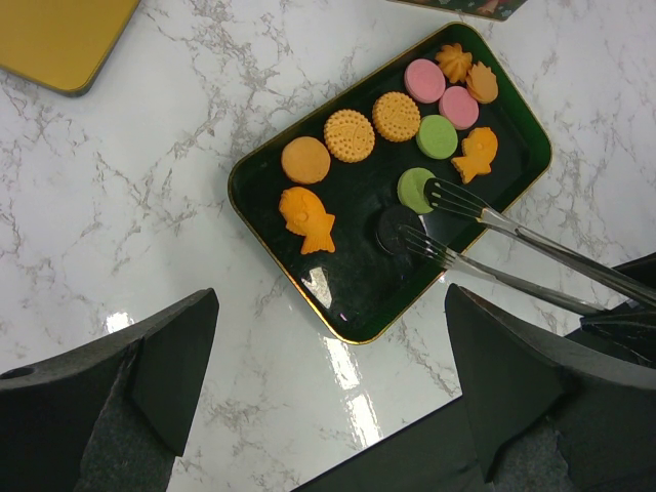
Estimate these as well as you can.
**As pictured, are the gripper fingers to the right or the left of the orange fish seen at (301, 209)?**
right

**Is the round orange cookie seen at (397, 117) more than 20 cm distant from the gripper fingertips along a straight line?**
Yes

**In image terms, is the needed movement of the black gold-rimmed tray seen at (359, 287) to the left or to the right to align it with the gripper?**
left

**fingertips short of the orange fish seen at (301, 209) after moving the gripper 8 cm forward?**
Yes

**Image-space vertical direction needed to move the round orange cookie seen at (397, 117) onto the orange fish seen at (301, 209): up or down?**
down

